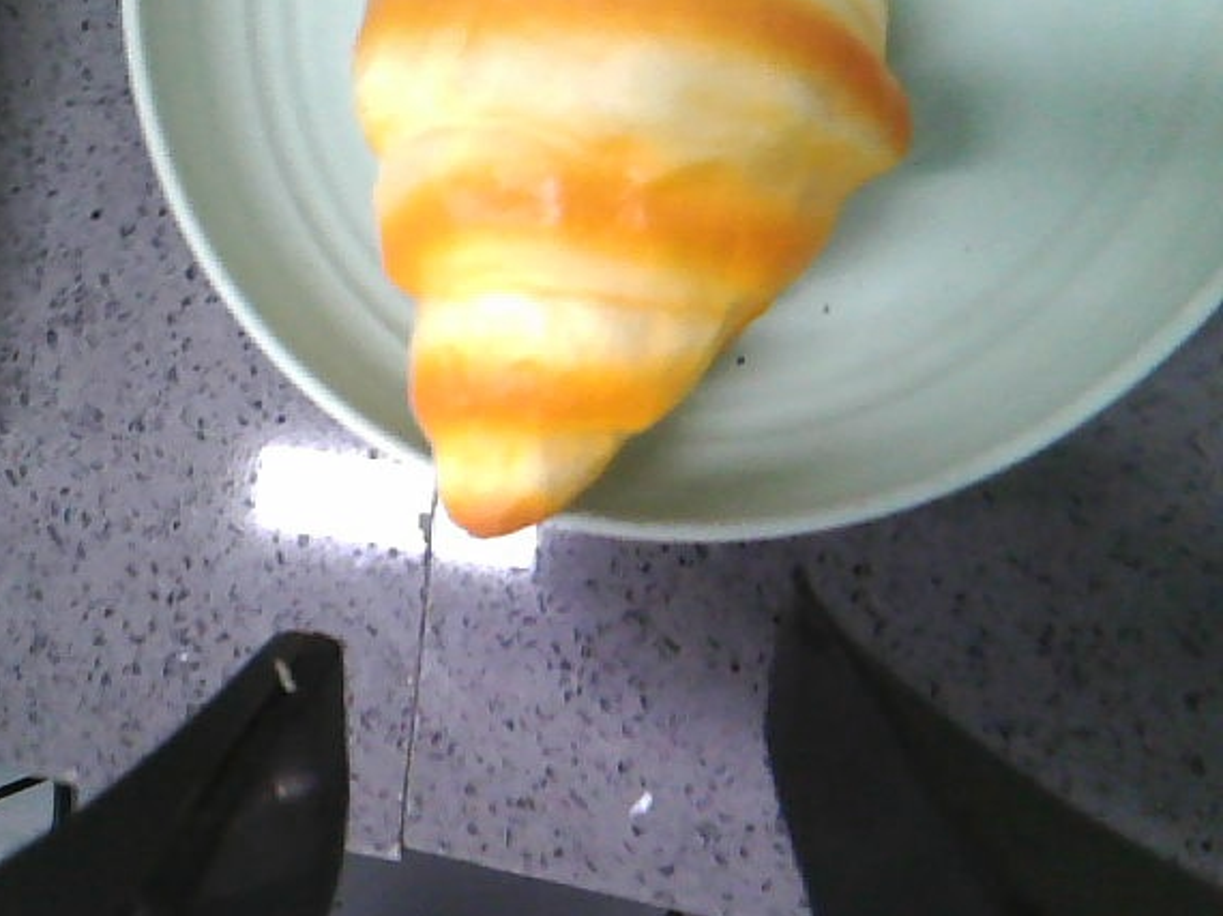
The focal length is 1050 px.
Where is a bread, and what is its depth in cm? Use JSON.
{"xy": [625, 123], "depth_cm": 13.7}
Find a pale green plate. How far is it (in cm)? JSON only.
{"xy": [1020, 273], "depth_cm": 17.5}
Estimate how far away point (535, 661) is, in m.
0.21
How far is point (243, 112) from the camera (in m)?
0.20
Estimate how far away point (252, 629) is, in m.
0.22
